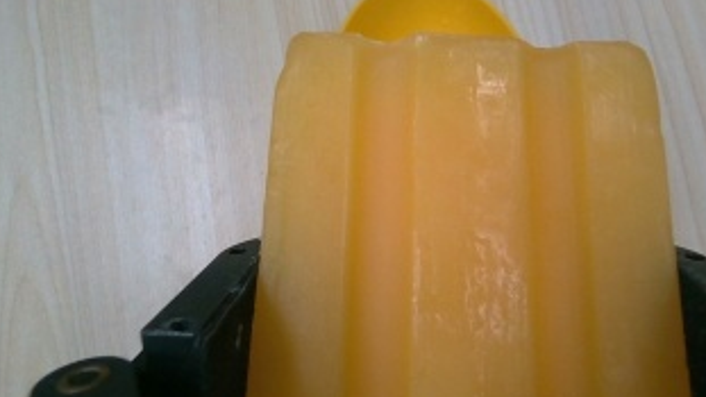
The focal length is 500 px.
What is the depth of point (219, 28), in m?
0.227
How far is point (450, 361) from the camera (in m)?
0.073
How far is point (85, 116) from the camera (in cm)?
21.7
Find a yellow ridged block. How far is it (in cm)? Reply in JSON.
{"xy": [466, 370], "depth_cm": 7.3}
